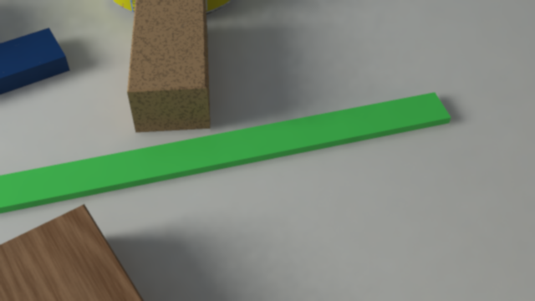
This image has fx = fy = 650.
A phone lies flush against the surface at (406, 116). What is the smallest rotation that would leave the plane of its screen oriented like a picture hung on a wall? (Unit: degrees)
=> 90°
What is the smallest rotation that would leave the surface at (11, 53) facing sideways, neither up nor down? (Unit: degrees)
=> 90°
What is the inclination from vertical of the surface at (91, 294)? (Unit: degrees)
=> 90°
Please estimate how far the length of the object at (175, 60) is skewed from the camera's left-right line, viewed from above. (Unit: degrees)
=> 85°
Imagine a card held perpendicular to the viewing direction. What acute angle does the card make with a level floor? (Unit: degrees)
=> 42°
